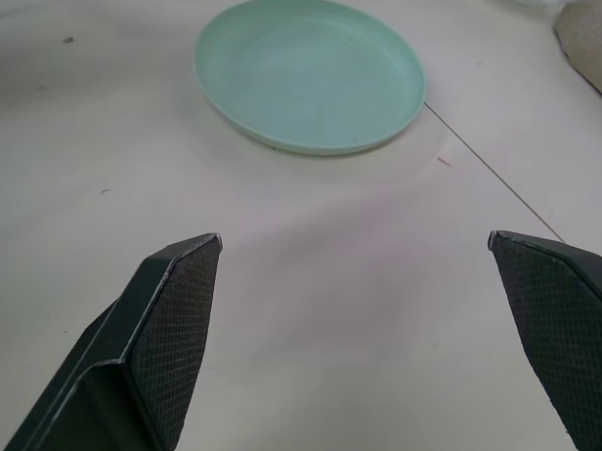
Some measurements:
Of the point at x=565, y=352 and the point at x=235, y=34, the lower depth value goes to the point at x=565, y=352.
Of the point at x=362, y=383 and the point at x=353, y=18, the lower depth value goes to the point at x=362, y=383.
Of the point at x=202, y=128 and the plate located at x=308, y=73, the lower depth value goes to the point at x=202, y=128.
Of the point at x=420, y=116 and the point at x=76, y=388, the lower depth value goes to the point at x=76, y=388.
